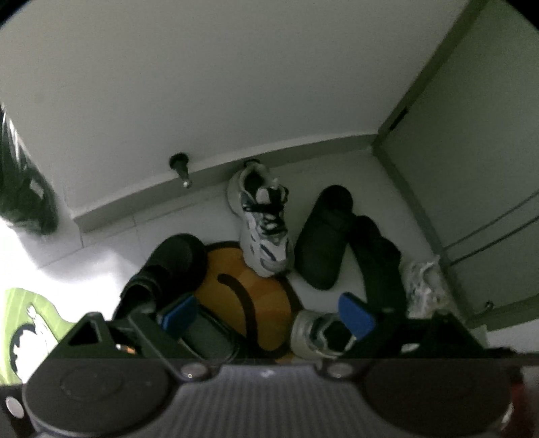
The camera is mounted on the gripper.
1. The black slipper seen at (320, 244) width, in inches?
4.3 inches
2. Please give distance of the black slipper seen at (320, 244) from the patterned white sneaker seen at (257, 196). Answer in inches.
7.2 inches
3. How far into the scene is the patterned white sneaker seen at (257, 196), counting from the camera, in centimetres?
46.6 centimetres
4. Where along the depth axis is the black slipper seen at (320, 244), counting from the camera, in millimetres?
546 millimetres
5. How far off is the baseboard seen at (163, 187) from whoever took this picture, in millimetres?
504 millimetres
